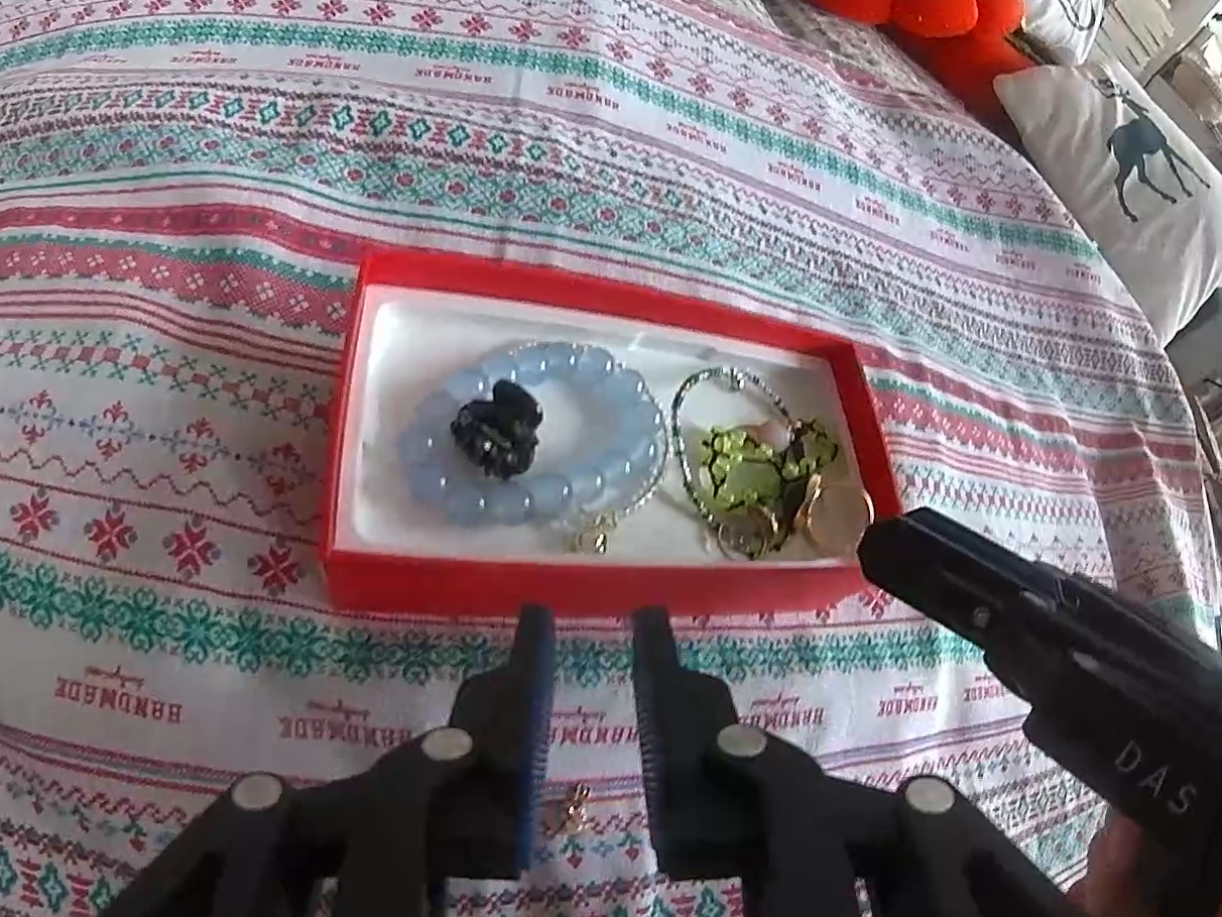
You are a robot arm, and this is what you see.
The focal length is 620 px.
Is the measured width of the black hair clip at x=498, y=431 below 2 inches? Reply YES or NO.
YES

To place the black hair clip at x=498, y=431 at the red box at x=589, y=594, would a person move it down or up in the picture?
down

